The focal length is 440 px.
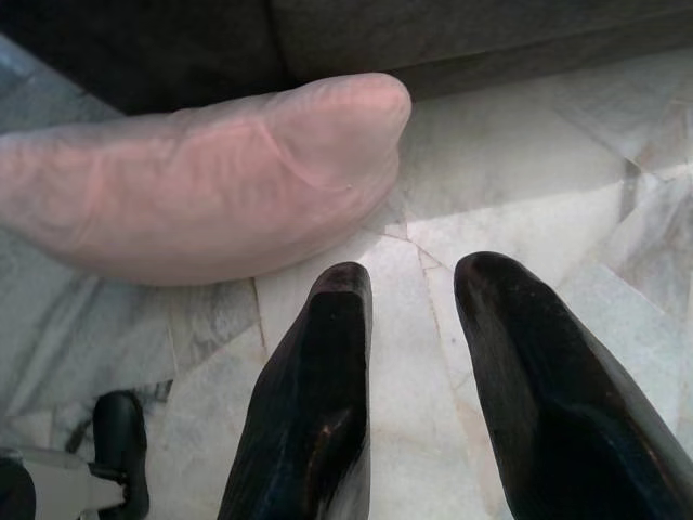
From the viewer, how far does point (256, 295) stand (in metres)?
0.69

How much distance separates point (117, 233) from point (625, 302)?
0.70 meters

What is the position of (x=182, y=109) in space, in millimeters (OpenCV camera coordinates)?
(-168, -146, 448)

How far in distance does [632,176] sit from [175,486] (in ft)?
2.82

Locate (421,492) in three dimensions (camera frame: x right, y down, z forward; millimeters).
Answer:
(108, 348, 638)

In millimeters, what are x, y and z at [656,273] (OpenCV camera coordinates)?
(476, 32, 674)

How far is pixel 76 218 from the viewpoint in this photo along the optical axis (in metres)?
0.40

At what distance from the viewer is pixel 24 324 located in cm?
70.3

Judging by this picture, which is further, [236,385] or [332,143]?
[236,385]

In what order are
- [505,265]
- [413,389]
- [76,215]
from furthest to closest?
[413,389], [76,215], [505,265]

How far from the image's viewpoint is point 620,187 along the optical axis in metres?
0.70

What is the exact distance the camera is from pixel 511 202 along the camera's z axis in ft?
2.30

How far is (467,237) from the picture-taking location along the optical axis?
2.276 feet

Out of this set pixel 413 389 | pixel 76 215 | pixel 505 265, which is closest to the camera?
pixel 505 265

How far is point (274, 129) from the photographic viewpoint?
0.40m

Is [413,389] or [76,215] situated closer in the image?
[76,215]

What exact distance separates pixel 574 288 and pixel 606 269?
0.06 meters

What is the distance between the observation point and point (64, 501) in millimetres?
473

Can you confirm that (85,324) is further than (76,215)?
Yes

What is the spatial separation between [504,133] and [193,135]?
0.52 m

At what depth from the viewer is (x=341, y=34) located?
379 mm

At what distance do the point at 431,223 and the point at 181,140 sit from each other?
0.41 m

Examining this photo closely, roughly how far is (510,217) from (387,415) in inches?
14.24
